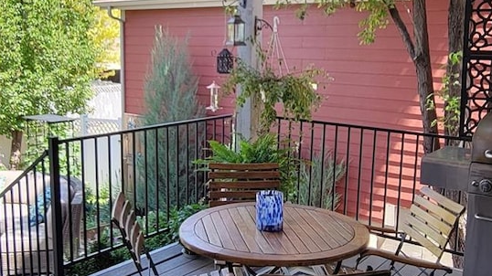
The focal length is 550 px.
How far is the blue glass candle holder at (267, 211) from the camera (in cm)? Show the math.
Edge pixels: (269, 190), (269, 232)
True size ~ 21.7 cm
Apparent size = 232 - 190 = 42 px
Depth = focal length * true size / apparent size = 550 * 21.7 / 42 = 284.2 cm
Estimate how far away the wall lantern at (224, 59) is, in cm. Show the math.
Edge pixels: (225, 47), (225, 75)
True size ~ 28.5 cm
Apparent size = 75 - 47 = 28 px
Depth = focal length * true size / apparent size = 550 * 28.5 / 28 = 559.8 cm
